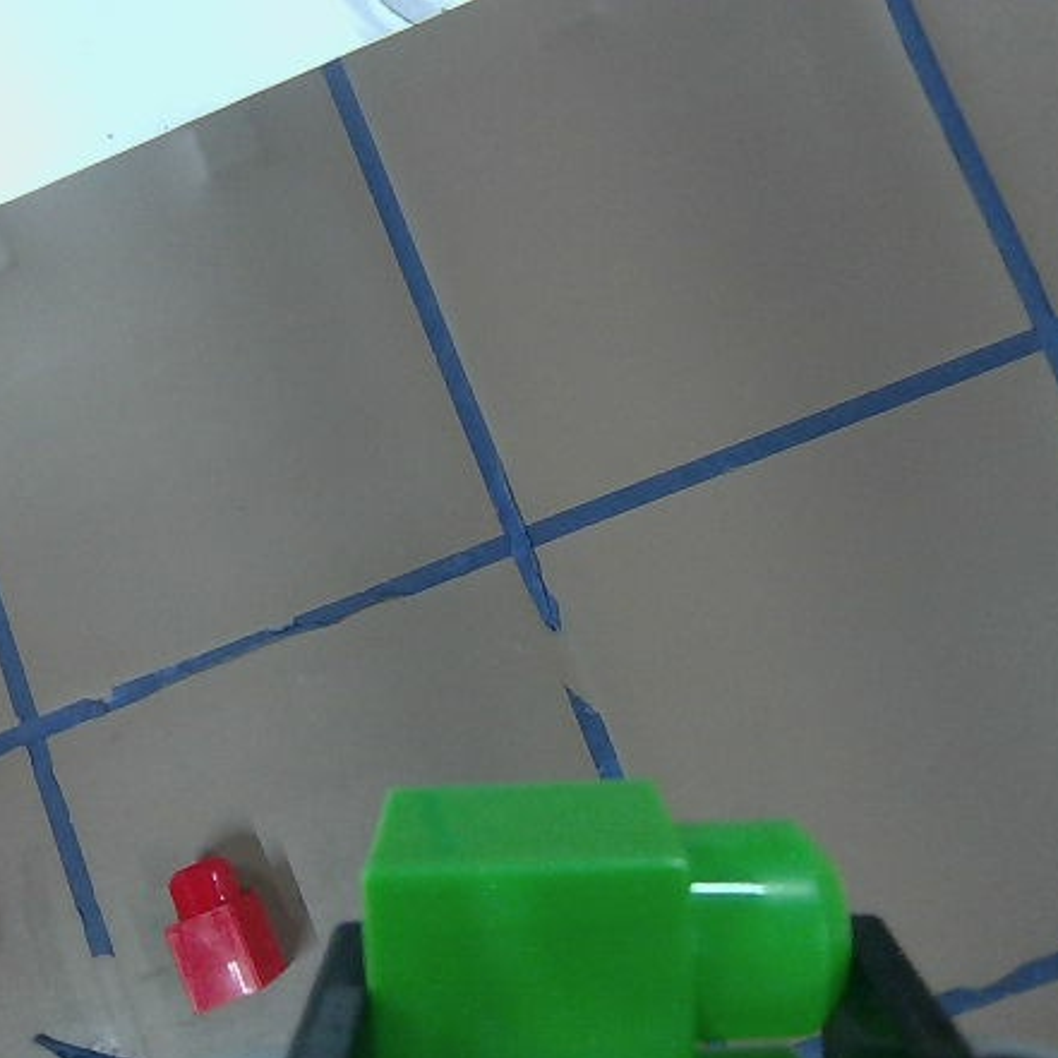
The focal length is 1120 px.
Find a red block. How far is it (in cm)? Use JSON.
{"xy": [226, 951], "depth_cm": 45.5}
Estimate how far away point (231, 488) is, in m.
0.50
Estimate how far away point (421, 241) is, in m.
0.50
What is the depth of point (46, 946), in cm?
49.7
